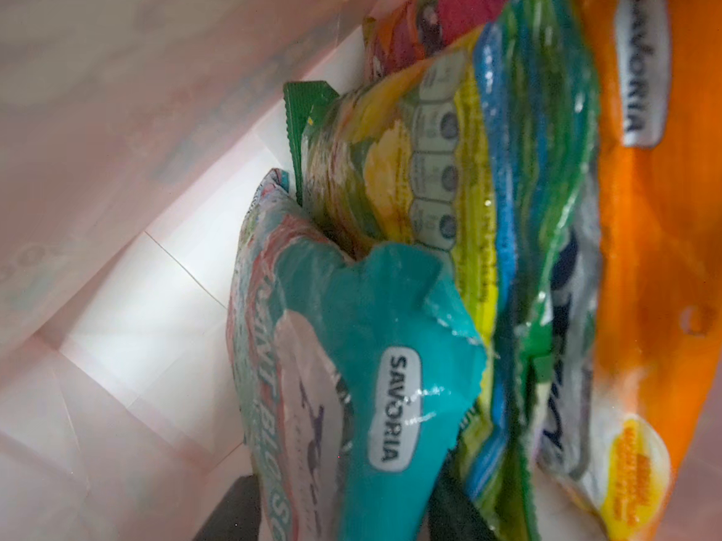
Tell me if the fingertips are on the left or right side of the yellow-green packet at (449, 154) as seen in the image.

left

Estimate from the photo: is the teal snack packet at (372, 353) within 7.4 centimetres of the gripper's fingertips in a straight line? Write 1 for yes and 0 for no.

1

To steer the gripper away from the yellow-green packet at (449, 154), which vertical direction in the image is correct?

down

